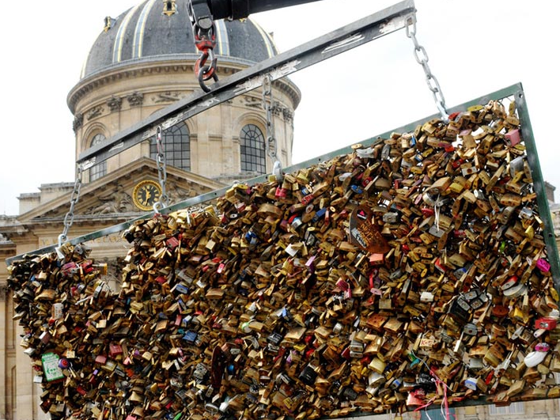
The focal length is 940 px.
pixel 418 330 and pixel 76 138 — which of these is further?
pixel 76 138

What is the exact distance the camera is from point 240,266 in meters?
4.87

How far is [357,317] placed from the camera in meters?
4.43

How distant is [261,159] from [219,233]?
49385 millimetres

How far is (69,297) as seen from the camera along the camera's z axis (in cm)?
561

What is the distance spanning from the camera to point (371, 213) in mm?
4366

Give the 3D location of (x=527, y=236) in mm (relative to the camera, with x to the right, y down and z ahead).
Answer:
(1031, 109, 3924)

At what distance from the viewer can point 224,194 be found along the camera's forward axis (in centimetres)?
497

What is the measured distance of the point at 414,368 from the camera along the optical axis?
4.25m

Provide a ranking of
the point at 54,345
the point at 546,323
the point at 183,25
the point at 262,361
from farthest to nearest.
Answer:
the point at 183,25 → the point at 54,345 → the point at 262,361 → the point at 546,323

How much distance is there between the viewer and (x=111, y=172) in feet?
152

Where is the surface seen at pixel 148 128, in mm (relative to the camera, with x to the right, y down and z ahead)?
(-741, -458, 5325)

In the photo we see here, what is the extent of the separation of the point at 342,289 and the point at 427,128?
33.4 inches

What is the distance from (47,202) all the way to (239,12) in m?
43.4

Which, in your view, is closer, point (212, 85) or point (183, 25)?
point (212, 85)

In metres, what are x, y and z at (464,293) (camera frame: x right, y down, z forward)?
(0.80, 0.36, 4.08)

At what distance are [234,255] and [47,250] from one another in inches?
60.9

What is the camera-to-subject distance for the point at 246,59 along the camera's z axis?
5289cm

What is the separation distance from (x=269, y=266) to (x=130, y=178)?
40625 mm

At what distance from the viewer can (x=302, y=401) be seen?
4614mm

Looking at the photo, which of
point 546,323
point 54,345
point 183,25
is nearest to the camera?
point 546,323

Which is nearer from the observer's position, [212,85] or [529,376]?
[529,376]

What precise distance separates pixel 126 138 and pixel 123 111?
48.8 metres
